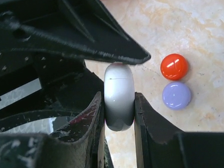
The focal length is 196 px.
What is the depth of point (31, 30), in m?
0.119
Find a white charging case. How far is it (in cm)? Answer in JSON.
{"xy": [119, 79], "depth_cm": 12.4}
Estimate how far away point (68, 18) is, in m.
0.141
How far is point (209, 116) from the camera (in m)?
0.312
